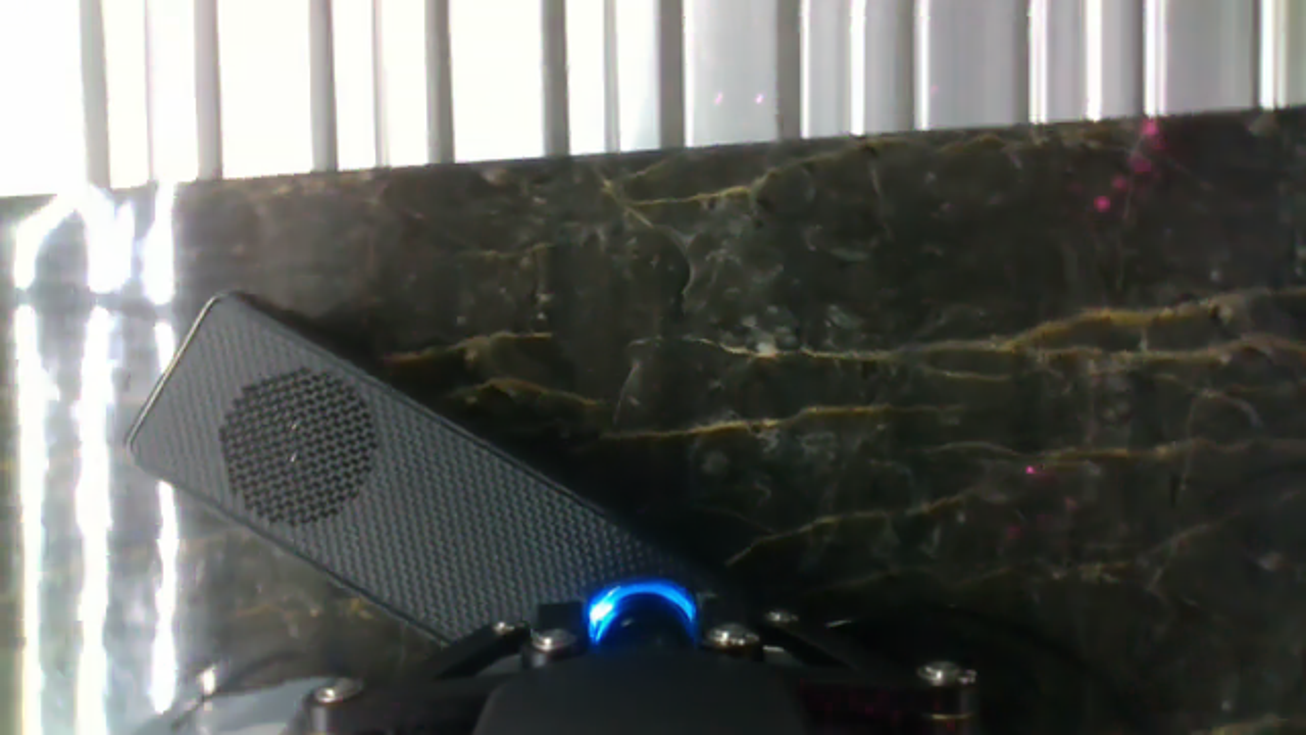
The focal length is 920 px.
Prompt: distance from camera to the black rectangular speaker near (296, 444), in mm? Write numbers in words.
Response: Two hundred fifty-eight millimetres

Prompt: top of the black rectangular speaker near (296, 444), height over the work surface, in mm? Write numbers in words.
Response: Sixty-one millimetres

